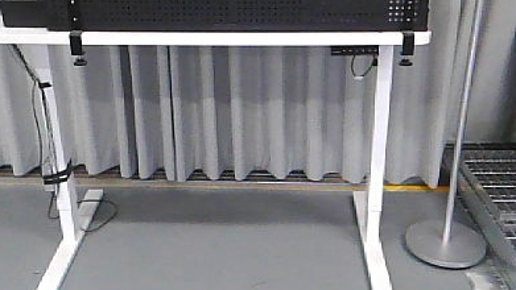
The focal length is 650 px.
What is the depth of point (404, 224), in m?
2.444
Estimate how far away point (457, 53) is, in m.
2.424
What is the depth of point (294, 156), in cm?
265.9
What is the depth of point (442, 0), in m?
2.361
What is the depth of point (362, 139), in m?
2.543
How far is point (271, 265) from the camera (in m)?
2.162
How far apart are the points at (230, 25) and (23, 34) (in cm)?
55.1
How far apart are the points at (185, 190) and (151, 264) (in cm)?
52.2
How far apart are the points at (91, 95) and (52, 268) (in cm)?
72.5
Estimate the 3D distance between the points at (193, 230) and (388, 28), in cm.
111.9
